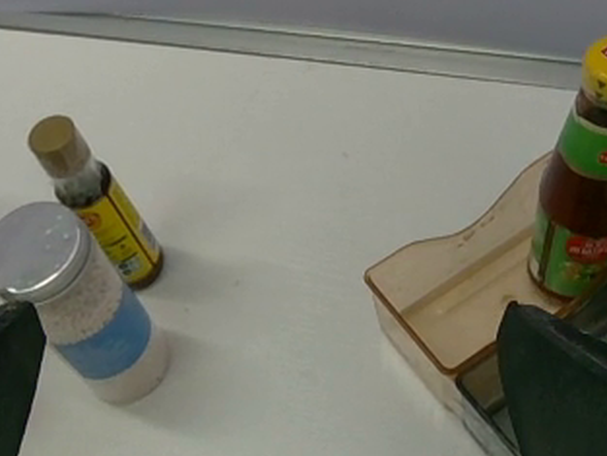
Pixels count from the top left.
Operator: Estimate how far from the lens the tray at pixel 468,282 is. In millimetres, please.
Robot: ~502 millimetres.
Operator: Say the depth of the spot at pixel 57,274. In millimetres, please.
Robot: ~379 millimetres.
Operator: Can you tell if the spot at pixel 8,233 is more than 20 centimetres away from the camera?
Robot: Yes.
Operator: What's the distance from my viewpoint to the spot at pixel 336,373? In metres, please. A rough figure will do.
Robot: ~0.48 metres.
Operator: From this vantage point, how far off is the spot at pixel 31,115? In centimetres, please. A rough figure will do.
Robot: ~66 centimetres.
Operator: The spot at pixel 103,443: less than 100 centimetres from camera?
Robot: Yes.
